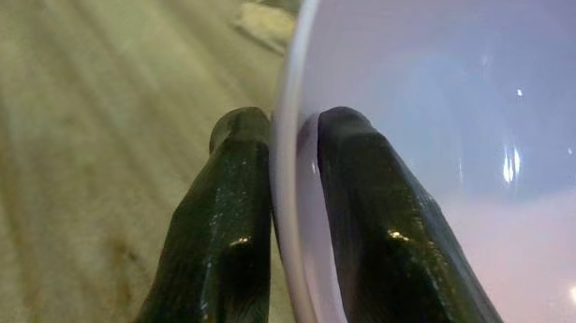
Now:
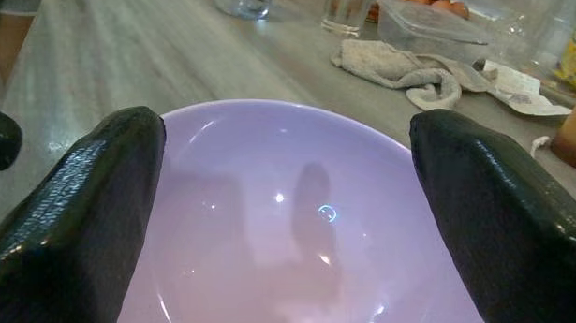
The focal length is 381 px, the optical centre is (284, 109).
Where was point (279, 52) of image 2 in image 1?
[180, 5]
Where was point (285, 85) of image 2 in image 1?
[181, 37]
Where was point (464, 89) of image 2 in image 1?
hidden
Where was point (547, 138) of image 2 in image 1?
hidden
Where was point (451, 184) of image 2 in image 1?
on the gripper
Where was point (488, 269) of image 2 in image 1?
on the gripper
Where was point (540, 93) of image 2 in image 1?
hidden
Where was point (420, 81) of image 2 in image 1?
hidden
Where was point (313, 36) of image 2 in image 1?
out of view
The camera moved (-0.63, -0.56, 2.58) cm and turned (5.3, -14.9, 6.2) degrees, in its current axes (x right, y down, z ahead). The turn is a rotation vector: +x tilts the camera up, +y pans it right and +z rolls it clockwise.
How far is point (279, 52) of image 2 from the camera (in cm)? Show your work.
In image 1: (180, 5)
Lens distortion: small
Without the rotation = (180, 5) rotated by (-5.3, 14.9, -6.2) degrees = (274, 51)
Shift in x = 274 - 279 = -5 px, too small to triangulate
Estimated depth ≈ 42.2 cm
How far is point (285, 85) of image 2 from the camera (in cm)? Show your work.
In image 1: (181, 37)
Lens distortion: small
Without the rotation = (181, 37) rotated by (-5.3, 14.9, -6.2) degrees = (278, 81)
Shift in x = 278 - 285 = -7 px, too small to triangulate
Estimated depth ≈ 34.8 cm
